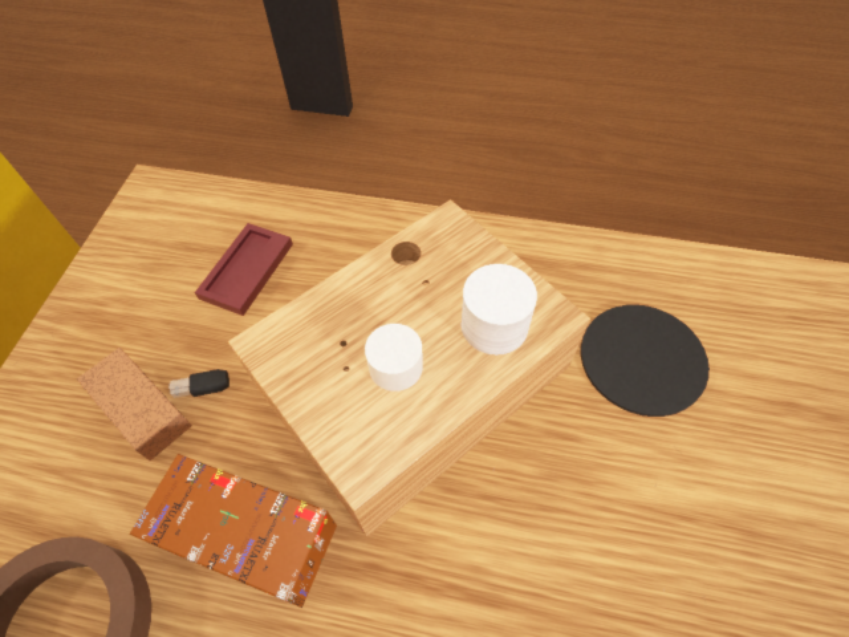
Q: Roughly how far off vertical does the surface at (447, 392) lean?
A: 90 deg
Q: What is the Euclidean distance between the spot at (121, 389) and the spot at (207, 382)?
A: 59 mm
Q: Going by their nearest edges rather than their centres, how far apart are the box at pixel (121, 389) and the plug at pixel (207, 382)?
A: 3 mm
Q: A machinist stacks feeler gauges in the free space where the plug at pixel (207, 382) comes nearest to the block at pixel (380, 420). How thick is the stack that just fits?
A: 20 mm
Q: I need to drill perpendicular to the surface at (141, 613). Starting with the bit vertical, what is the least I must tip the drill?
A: 89 deg
